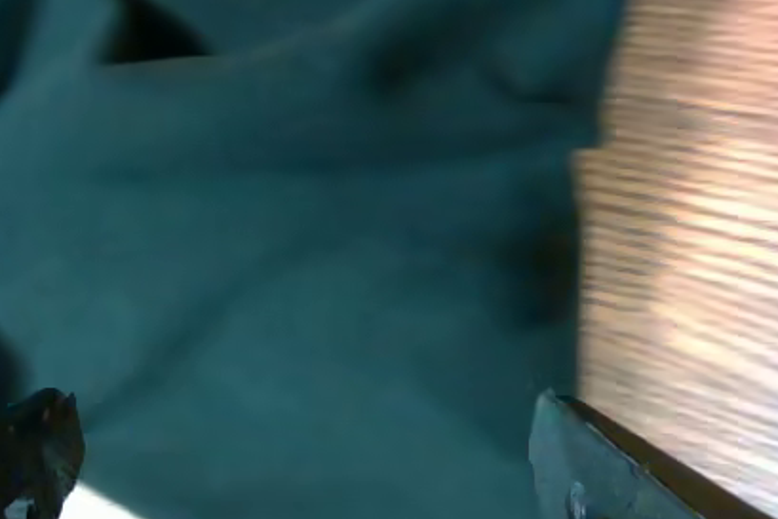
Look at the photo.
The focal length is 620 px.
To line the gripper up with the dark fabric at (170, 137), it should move 4 cm left and 2 cm up.
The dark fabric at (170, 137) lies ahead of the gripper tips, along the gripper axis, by 9 cm.
